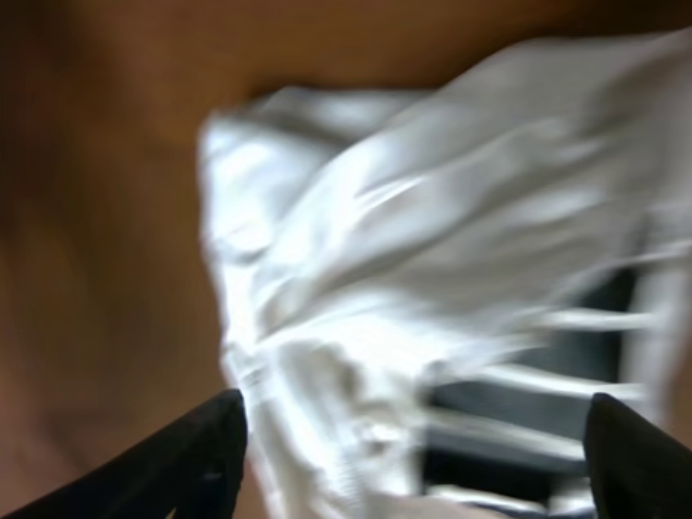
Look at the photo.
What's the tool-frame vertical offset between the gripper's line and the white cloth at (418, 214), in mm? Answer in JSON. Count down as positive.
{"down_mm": -7}
